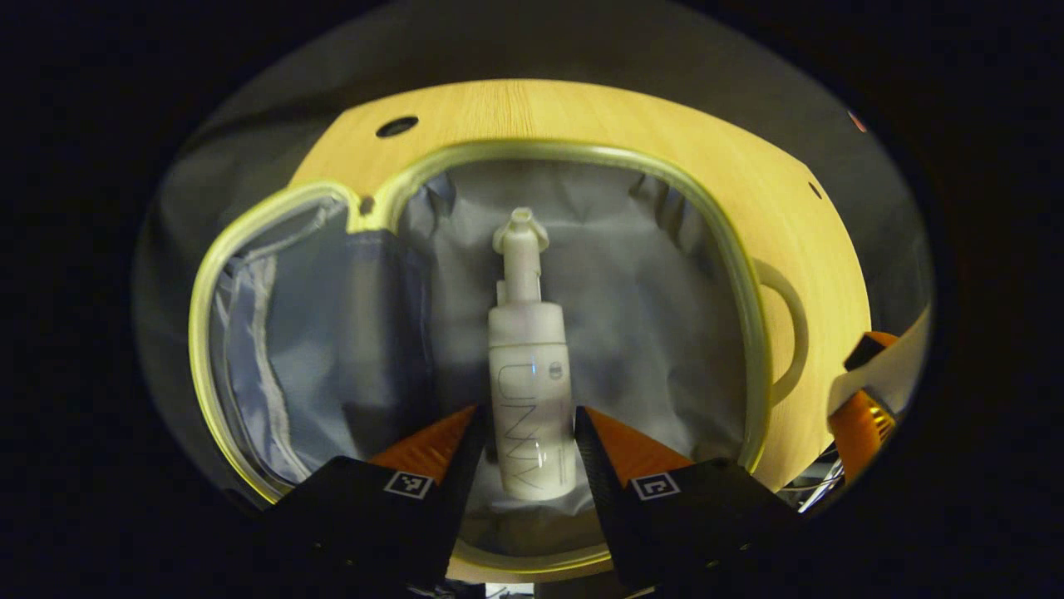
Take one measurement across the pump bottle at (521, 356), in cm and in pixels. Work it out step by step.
Real size ≈ 4.1 cm
Opposite edges: (488, 359), (568, 352)
Apparent size = √((568 − 488)² + (359 − 352)²) = 80 px
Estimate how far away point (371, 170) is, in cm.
22.1
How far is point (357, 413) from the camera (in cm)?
10.4
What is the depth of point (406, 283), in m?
0.141
